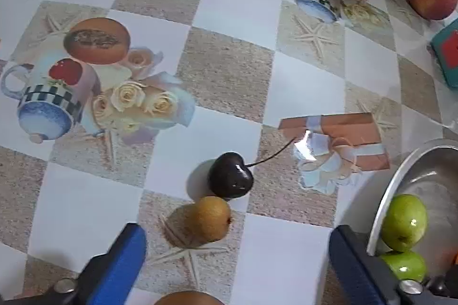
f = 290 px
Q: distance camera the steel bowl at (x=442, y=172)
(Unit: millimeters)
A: roughly 231 mm
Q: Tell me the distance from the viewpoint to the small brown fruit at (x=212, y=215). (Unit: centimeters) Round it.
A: roughly 16 cm
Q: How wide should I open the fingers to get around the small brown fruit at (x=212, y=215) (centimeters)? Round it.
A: roughly 2 cm
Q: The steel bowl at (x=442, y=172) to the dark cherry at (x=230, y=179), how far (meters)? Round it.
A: roughly 0.21 m
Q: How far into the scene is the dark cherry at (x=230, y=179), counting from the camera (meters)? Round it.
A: roughly 0.17 m
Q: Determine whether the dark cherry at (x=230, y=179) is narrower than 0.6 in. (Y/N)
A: N
